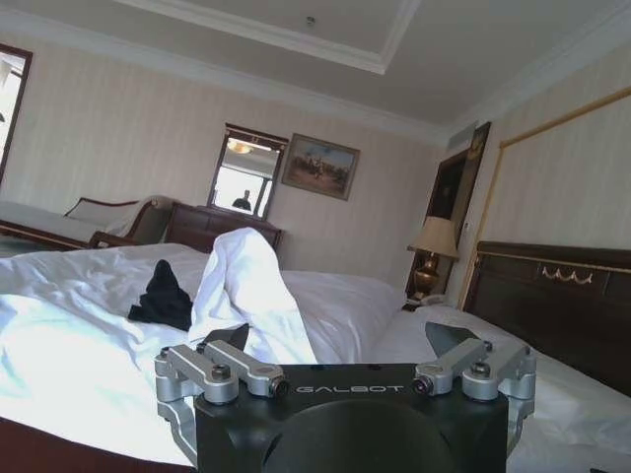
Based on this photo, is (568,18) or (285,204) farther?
(285,204)

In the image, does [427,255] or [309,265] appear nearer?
[427,255]

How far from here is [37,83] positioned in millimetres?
4228

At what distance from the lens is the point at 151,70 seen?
14.013 ft

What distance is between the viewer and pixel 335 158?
4.362 meters

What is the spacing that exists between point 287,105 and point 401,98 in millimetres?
1269

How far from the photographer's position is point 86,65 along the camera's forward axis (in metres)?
4.242

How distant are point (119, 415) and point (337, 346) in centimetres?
50.7

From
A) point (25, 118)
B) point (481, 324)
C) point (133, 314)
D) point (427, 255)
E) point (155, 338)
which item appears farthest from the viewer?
point (25, 118)

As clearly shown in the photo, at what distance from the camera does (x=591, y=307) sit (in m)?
1.614

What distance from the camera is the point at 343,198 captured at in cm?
438.1

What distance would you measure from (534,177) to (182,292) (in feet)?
7.218

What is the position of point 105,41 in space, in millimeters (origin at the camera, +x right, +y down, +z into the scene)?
(-2326, -2186, 4242)

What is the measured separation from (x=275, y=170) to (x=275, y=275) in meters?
3.483

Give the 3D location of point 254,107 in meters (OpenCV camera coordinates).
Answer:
(-0.690, -1.480, 4.324)

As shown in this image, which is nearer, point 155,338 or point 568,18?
point 155,338

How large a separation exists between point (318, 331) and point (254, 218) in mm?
3439

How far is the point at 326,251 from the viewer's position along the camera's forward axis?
4.394 m

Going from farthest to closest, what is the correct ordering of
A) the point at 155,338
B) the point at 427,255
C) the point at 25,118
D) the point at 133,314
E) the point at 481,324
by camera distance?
the point at 25,118 > the point at 427,255 > the point at 481,324 > the point at 133,314 > the point at 155,338

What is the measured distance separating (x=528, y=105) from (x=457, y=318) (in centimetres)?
162.6

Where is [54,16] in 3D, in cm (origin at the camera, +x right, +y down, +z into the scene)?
(-273.7, -234.6, 404.1)

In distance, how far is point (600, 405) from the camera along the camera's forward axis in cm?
106.6

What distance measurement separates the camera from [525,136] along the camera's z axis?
261.0cm
